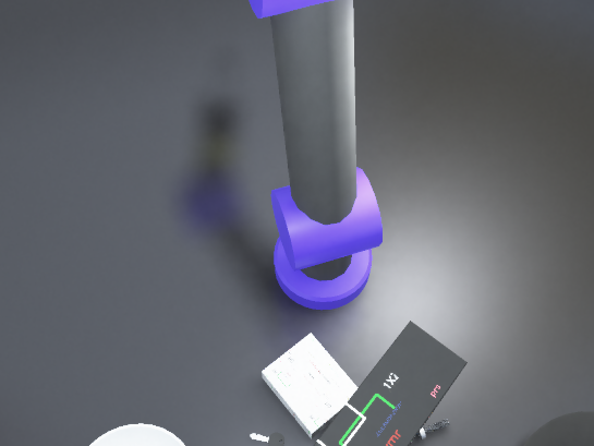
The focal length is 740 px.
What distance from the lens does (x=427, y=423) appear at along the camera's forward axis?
84.5 cm

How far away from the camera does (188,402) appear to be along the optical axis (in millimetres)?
857

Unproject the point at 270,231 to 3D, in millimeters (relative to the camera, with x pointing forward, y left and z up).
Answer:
(958, 34, -11)

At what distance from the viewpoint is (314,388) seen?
835 millimetres

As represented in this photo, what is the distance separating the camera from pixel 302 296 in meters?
0.883

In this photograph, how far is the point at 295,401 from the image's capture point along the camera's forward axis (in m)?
0.828

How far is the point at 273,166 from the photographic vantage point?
100.4 centimetres

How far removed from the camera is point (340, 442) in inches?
22.03

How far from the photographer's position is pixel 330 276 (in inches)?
34.60

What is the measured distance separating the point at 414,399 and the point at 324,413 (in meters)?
0.266

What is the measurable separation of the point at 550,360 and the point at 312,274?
30.7 centimetres

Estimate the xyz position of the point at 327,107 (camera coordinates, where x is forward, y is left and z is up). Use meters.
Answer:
(0.654, -0.027, 0.103)

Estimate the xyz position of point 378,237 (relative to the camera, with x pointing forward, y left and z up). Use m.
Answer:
(0.798, -0.089, -0.015)

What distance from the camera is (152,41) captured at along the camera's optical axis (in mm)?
1103

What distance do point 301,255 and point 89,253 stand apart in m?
0.313
